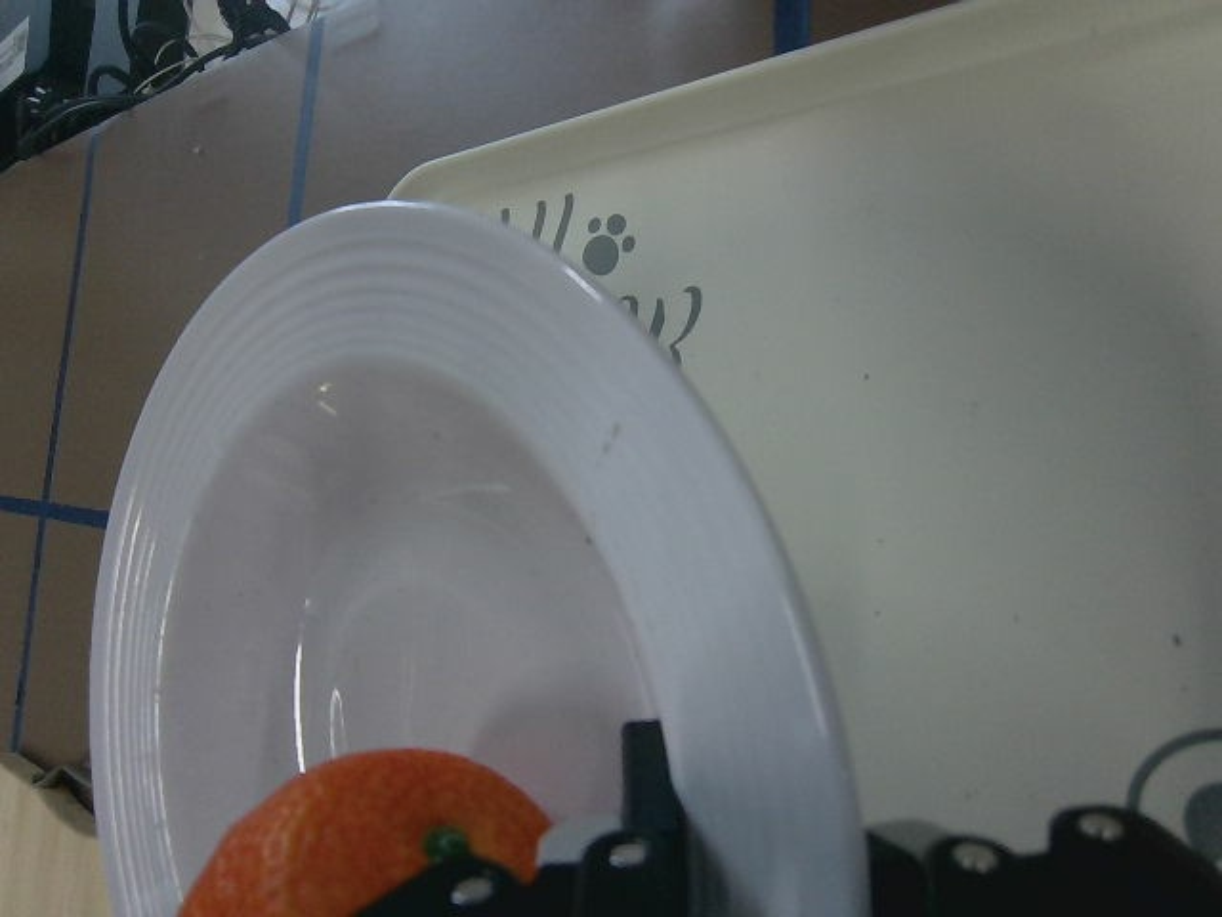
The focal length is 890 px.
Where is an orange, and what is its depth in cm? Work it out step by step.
Pixel: (354, 826)
Edge pixels: (208, 863), (529, 799)
Apparent span = sqrt((529 - 208)^2 + (863 - 799)^2) = 327 px
Actual span ≈ 5.8 cm
Distance = focal length * actual span / apparent span = 890 * 5.8 / 327 = 15.8 cm
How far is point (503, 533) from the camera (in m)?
0.190
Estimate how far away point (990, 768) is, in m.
0.192
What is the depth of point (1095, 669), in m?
0.182
